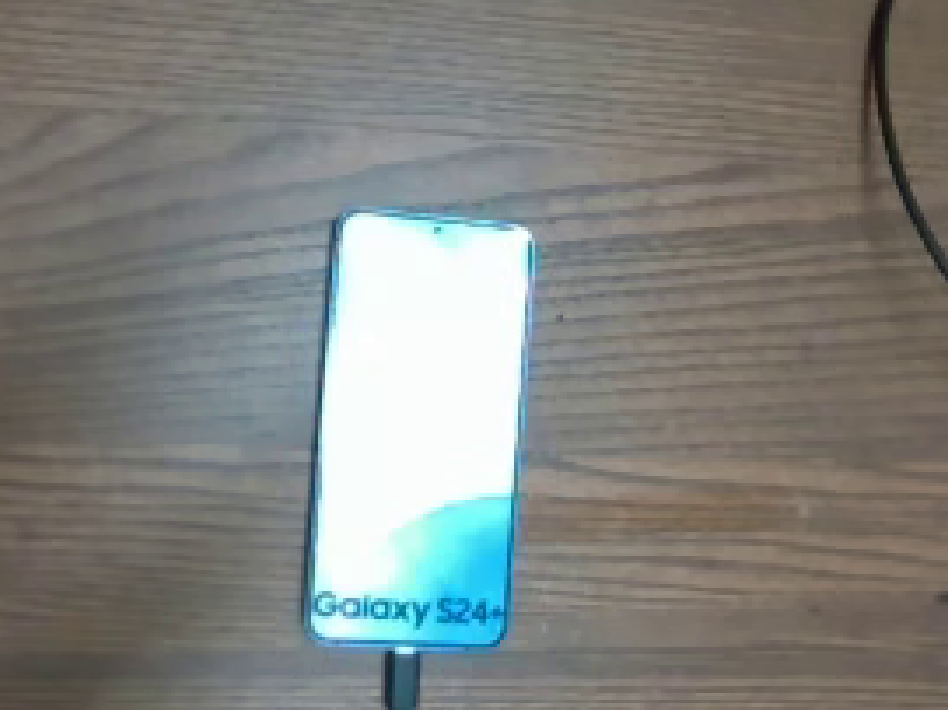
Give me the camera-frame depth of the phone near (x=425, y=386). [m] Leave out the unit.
0.419
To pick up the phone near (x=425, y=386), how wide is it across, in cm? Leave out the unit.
7.4
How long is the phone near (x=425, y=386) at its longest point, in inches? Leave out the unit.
6.1
